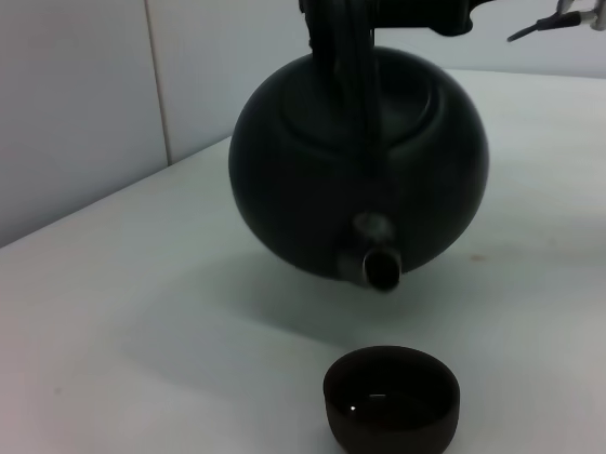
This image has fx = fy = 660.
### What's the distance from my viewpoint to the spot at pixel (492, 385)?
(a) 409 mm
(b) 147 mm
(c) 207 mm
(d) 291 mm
(d) 291 mm

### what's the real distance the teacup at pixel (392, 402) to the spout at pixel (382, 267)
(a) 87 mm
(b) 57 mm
(b) 57 mm

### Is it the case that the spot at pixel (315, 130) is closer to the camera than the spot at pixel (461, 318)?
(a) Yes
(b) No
(a) Yes

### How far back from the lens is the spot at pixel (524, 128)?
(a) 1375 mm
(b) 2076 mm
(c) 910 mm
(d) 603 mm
(d) 603 mm

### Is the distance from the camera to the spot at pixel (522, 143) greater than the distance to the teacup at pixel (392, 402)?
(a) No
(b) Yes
(b) Yes

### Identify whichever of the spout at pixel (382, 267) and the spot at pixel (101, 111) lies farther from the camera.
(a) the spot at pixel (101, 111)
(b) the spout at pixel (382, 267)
(a) the spot at pixel (101, 111)

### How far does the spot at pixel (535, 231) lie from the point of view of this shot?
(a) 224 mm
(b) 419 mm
(b) 419 mm

